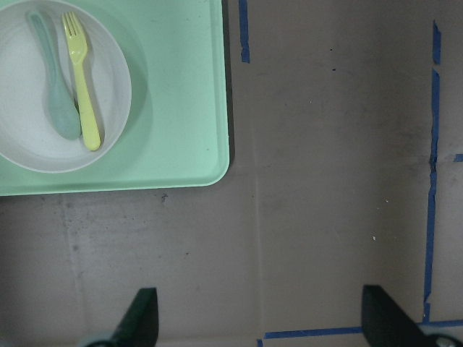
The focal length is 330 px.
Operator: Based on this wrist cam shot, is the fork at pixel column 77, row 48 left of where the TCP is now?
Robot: yes
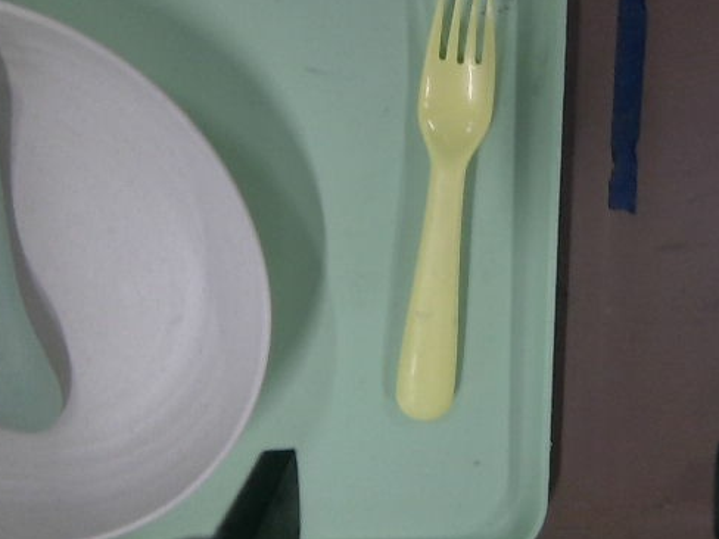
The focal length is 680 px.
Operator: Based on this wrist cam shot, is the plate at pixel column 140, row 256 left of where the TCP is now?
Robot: yes
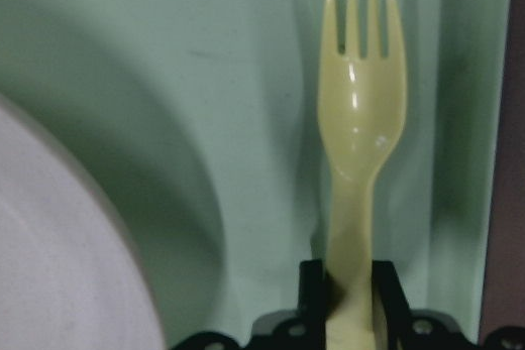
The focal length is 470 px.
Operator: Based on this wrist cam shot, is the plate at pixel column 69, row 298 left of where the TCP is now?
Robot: yes
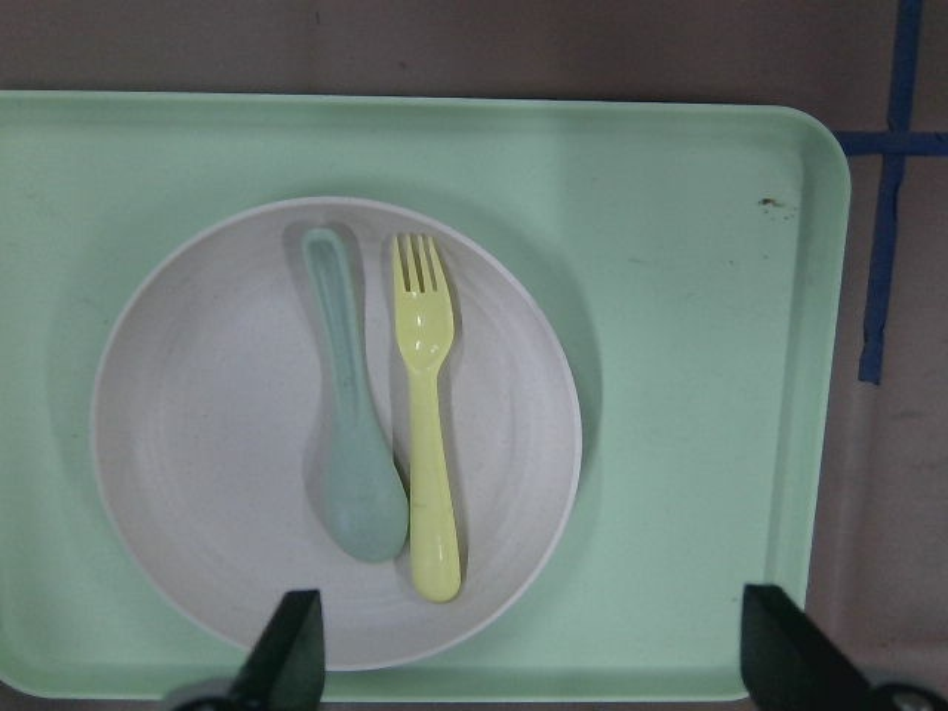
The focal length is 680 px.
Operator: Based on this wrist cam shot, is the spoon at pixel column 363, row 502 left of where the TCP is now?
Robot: yes
